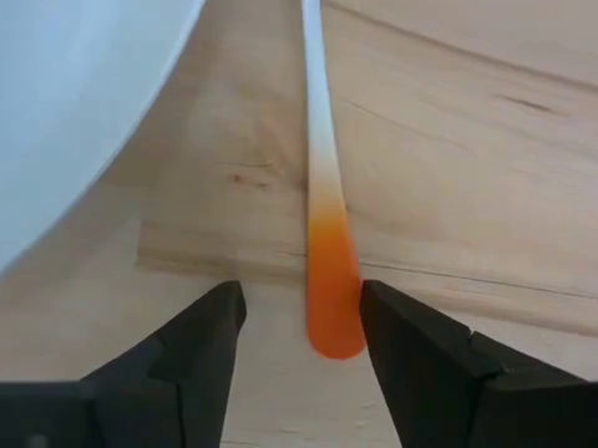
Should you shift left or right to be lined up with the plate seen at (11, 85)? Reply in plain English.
The side of the gripper that the plate seen at (11, 85) is on is the left.
